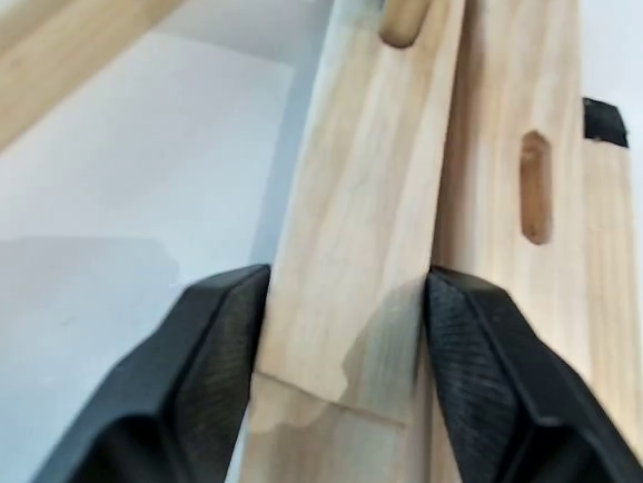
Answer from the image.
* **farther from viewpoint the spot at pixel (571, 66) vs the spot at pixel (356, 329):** the spot at pixel (571, 66)
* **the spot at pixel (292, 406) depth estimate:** 3 in
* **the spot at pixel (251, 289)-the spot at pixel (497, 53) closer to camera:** the spot at pixel (251, 289)
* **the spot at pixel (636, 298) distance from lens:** 4 in
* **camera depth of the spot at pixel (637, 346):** 4 in
